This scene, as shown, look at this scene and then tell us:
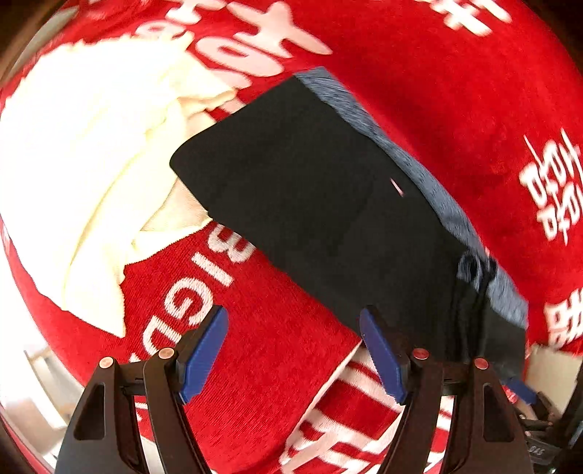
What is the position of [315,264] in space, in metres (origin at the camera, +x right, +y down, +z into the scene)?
(0.014, 0.011, 0.158)

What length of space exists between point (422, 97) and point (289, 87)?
0.581 ft

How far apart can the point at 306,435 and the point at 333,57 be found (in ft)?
1.500

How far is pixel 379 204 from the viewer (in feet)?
0.617

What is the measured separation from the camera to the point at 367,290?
0.171m

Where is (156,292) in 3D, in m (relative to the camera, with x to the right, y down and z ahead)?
(-0.102, 0.032, 0.140)

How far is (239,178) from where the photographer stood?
5.78 inches

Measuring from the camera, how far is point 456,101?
0.177 m

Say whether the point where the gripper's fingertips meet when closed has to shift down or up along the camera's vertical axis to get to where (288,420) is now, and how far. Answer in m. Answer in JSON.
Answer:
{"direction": "down", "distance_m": 0.122}

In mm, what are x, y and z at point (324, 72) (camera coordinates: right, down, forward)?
(32, -188, 184)

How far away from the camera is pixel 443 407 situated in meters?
0.191

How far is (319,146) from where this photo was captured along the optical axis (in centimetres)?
17.4

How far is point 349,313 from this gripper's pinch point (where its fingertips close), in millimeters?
58

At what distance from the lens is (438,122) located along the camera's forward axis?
0.713 ft

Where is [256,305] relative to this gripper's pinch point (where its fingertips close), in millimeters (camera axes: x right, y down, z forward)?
(-28, 7, 32)

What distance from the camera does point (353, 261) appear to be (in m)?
0.170

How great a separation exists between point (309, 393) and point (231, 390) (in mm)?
71

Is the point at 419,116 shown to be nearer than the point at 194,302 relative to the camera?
No

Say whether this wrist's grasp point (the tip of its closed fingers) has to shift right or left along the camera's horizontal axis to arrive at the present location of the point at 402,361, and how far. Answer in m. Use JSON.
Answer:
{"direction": "right", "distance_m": 0.039}

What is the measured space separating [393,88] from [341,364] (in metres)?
0.332

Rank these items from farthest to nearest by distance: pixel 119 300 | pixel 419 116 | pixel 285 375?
pixel 419 116 → pixel 285 375 → pixel 119 300

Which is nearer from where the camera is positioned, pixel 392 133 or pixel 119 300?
pixel 119 300

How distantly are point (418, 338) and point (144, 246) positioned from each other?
25.4 centimetres

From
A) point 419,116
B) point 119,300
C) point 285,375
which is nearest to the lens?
point 119,300

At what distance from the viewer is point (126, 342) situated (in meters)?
0.127

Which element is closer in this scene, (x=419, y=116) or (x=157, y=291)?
(x=157, y=291)
